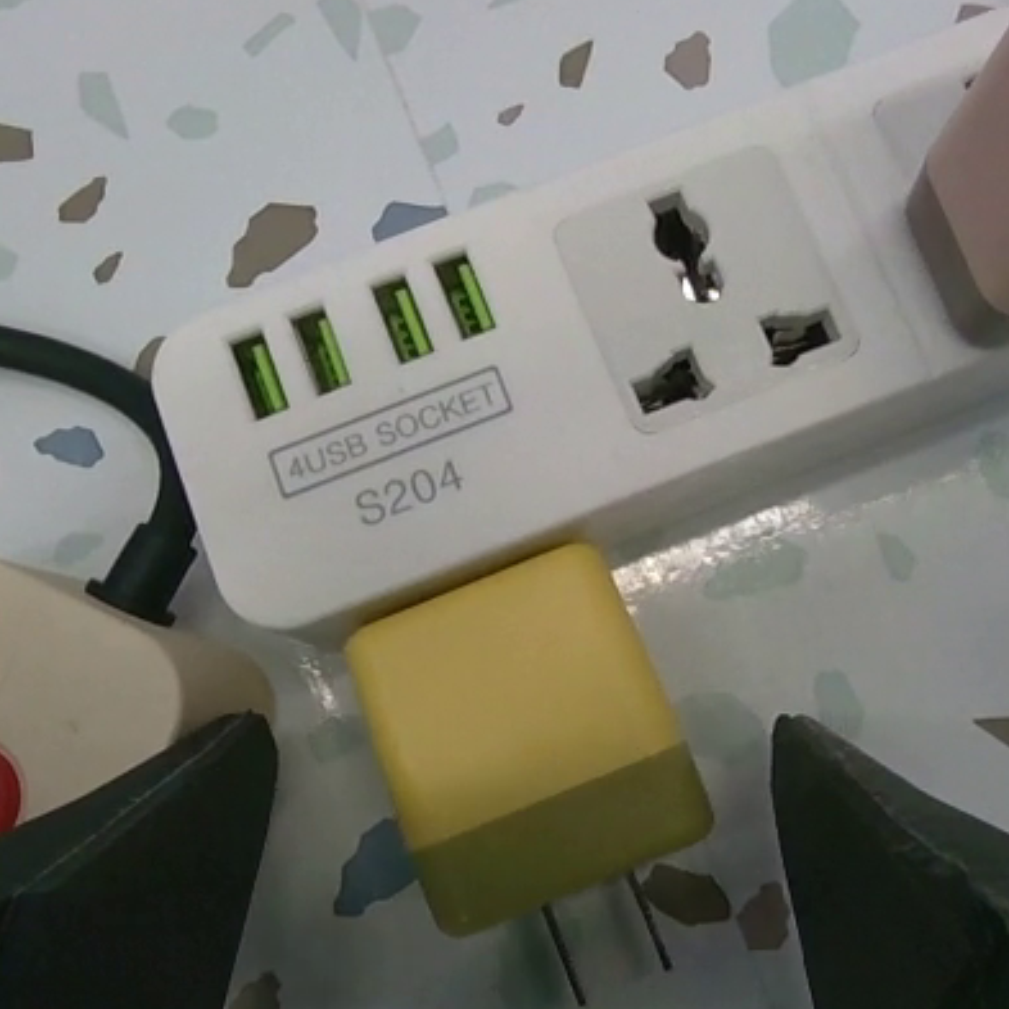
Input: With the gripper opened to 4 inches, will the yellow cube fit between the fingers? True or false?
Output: true
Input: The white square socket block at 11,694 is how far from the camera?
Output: approx. 5.3 inches
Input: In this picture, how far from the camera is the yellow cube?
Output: approx. 5.3 inches
